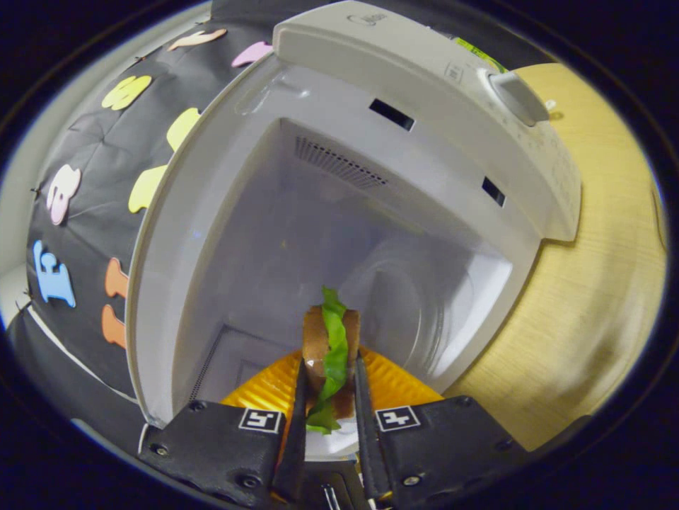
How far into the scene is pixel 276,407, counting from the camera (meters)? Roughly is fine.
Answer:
0.07
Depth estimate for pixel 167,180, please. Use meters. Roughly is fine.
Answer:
0.07
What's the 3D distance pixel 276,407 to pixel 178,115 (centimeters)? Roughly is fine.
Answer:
79
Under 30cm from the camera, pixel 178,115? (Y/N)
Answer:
N.
